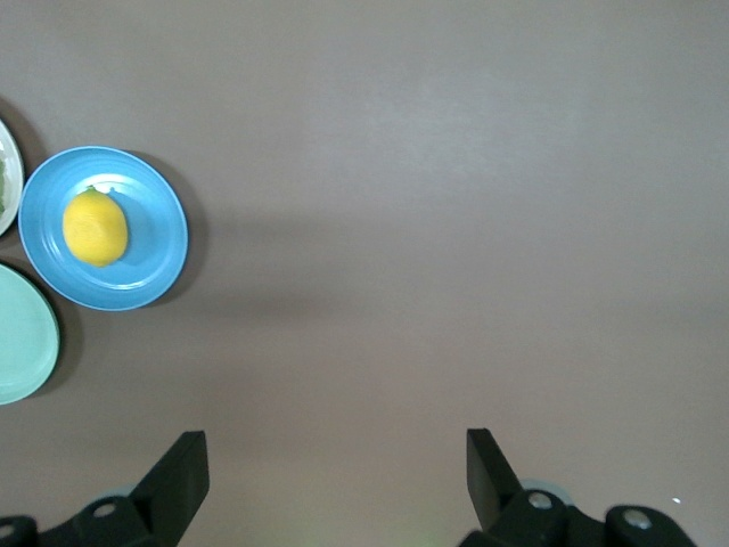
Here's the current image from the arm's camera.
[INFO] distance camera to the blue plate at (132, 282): 556 mm.
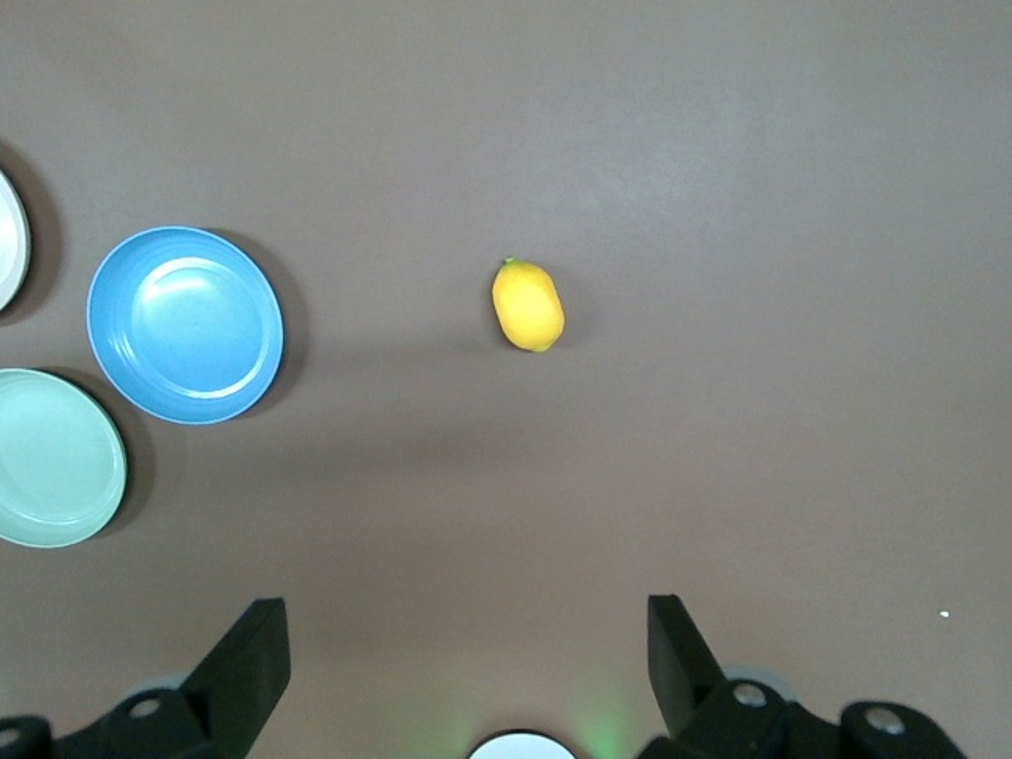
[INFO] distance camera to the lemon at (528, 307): 547 mm.
